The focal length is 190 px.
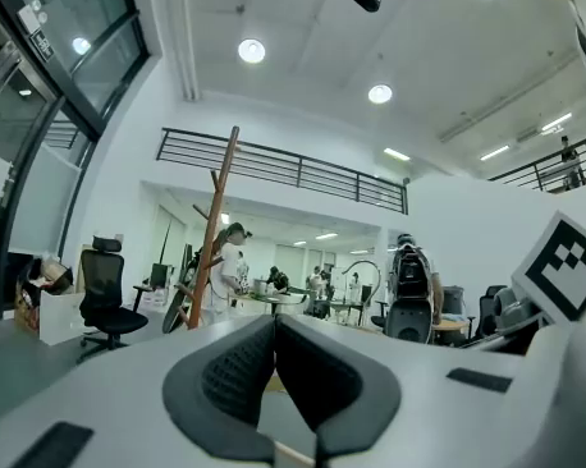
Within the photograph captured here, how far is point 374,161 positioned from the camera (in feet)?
16.682

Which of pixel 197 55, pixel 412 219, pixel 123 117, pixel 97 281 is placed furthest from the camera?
pixel 412 219

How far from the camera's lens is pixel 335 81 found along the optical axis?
378.7cm

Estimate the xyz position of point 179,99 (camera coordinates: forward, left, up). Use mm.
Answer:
(3594, 2712, 3291)

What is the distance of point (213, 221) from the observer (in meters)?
0.641

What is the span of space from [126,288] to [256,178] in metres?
3.641

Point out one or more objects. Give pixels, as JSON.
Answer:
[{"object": "coat stand", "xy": [214, 224]}]

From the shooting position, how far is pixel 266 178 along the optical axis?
13.146ft

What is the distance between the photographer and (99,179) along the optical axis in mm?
1879

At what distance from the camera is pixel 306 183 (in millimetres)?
4267

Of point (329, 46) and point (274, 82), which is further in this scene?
point (274, 82)

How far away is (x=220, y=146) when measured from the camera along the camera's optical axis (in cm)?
372.4

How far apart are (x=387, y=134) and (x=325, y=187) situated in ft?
9.167

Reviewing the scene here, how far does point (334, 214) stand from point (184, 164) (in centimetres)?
335.7

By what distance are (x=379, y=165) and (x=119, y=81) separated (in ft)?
20.750

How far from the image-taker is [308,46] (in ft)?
9.841

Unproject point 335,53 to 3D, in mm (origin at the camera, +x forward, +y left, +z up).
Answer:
(3125, -1008, 3822)

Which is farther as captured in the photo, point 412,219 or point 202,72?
point 412,219
